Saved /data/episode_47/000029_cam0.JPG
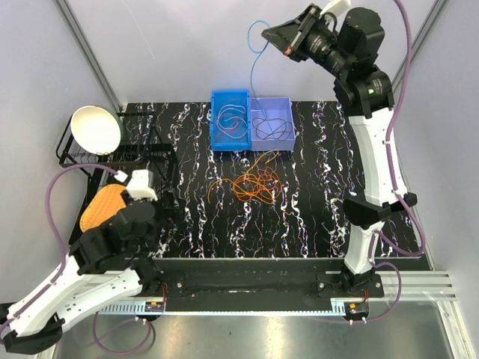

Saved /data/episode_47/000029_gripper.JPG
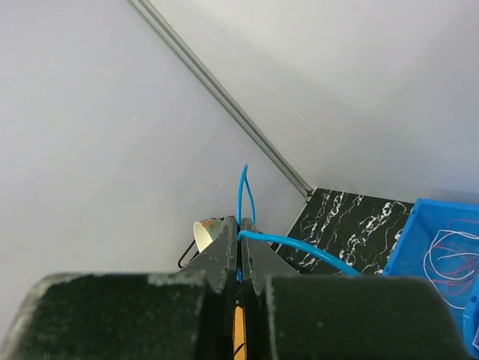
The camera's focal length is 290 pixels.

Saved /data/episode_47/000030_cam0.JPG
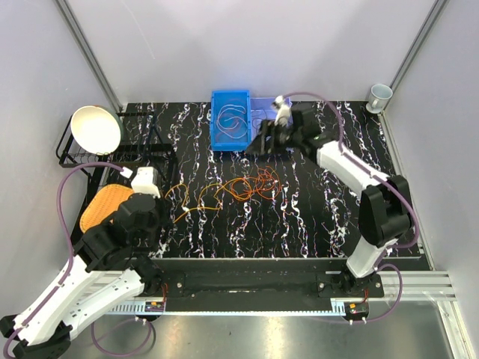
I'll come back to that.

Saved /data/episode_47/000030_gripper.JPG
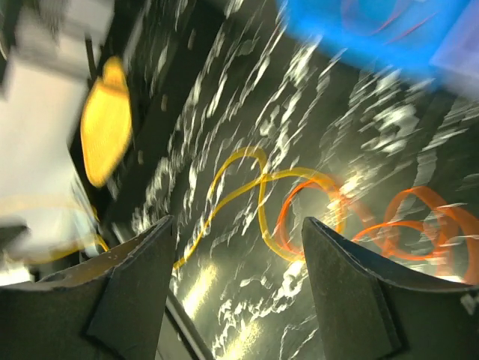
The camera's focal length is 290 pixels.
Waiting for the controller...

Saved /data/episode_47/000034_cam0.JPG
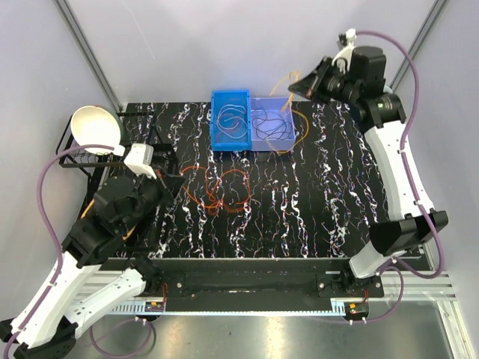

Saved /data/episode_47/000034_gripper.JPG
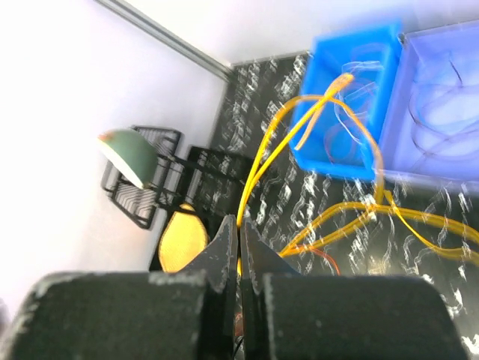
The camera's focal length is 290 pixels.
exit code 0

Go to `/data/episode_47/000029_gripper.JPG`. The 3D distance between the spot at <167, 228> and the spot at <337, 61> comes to 58.7 centimetres.
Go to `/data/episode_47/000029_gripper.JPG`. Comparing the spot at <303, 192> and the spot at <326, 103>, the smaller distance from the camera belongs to the spot at <326, 103>.
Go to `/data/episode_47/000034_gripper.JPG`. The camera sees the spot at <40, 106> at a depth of 66.2 centimetres.
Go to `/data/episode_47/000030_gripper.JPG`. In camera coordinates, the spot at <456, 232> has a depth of 24.3 centimetres.
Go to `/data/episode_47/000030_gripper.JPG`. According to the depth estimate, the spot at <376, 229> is 28.4 centimetres from the camera.
